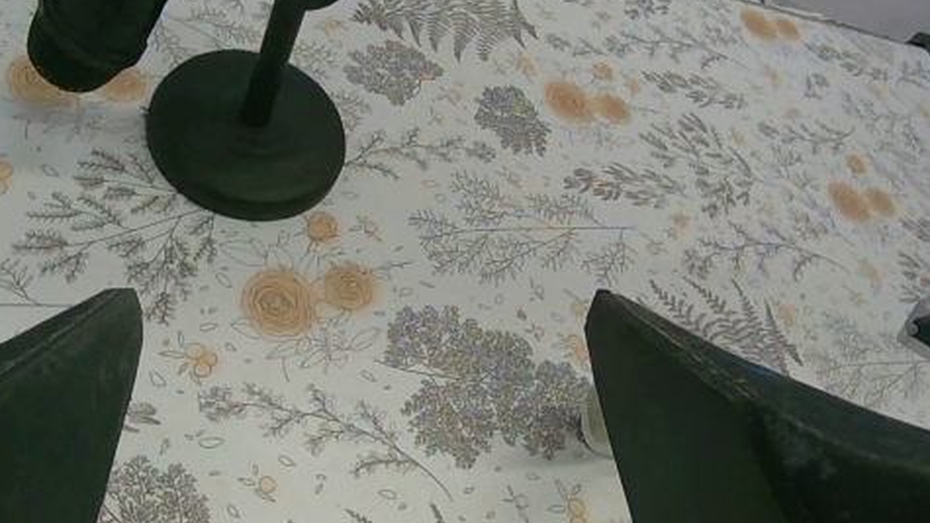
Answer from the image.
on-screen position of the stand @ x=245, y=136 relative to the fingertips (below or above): Above.
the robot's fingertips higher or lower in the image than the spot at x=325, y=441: Higher.
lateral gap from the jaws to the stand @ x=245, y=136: Left 7.0cm.
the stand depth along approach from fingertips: 22.6cm.
